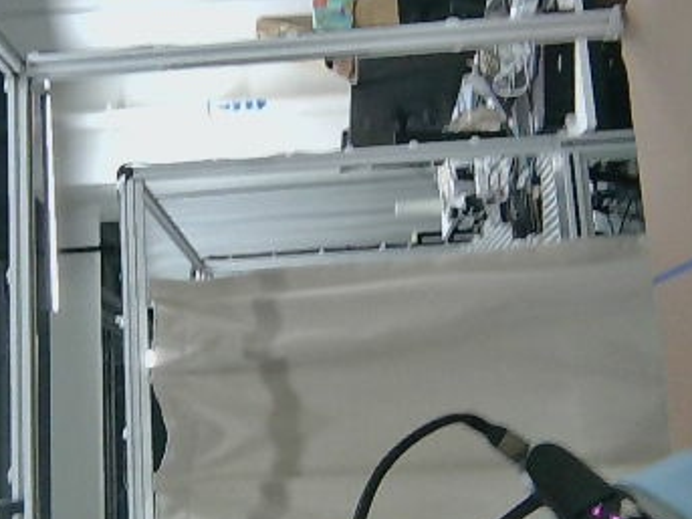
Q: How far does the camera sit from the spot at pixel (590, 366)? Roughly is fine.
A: Looks like 193 centimeters.
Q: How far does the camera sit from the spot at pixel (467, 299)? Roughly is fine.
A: Looks like 195 centimeters.
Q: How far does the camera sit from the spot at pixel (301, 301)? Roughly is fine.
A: Looks like 195 centimeters.
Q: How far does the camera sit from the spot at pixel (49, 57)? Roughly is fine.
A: Looks like 141 centimeters.
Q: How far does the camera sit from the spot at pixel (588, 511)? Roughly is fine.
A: Looks like 43 centimeters.
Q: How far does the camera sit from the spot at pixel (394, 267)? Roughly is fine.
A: Looks like 197 centimeters.
